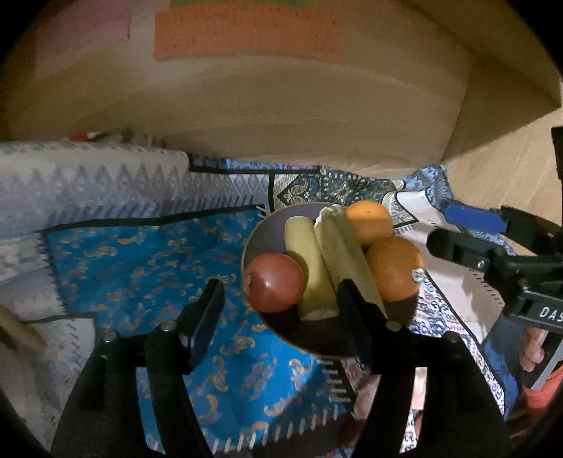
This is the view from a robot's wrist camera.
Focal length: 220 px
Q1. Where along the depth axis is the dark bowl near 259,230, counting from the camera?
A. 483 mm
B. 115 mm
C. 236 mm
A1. C.

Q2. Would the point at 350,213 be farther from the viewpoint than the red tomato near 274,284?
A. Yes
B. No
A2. A.

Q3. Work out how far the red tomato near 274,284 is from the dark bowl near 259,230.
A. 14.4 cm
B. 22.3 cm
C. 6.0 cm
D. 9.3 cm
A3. D.

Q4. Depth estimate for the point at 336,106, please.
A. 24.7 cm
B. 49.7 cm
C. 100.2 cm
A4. A.

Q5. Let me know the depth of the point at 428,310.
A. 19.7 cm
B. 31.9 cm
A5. A.

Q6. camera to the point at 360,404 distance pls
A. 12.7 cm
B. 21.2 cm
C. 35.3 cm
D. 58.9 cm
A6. A.

